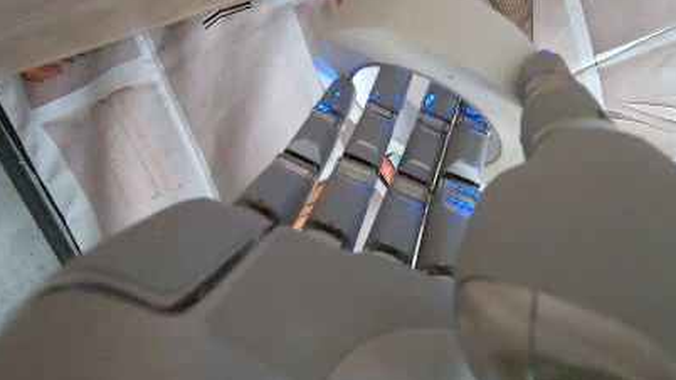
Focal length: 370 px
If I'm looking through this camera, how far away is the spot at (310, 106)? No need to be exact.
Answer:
Approximately 49 cm.
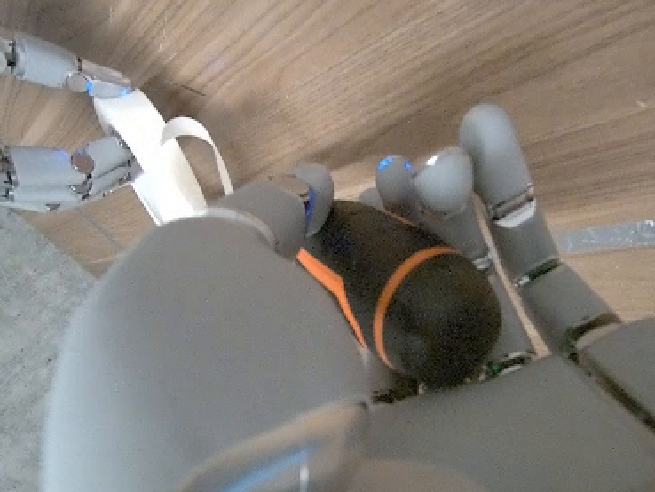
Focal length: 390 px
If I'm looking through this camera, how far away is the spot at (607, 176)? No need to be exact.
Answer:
Approximately 21 cm.
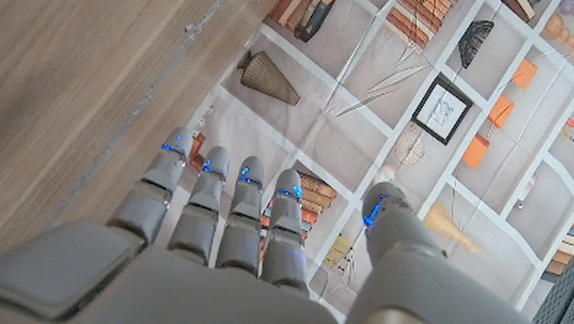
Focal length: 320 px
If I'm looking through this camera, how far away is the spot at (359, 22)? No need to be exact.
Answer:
Approximately 72 cm.
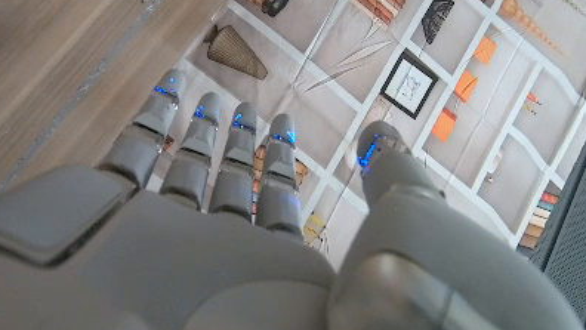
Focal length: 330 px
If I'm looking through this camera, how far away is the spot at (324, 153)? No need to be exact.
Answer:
Approximately 67 cm.
